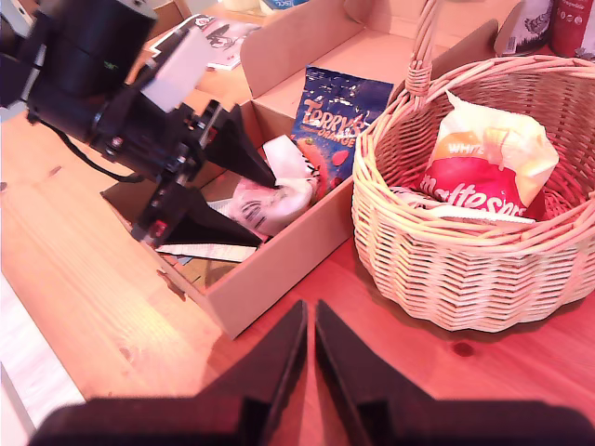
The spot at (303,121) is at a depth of 42.9 cm.
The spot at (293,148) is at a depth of 40.2 cm.
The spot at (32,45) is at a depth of 25.9 cm.
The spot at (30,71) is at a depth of 26.8 cm.
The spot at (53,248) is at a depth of 48.1 cm.
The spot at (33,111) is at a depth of 28.7 cm.
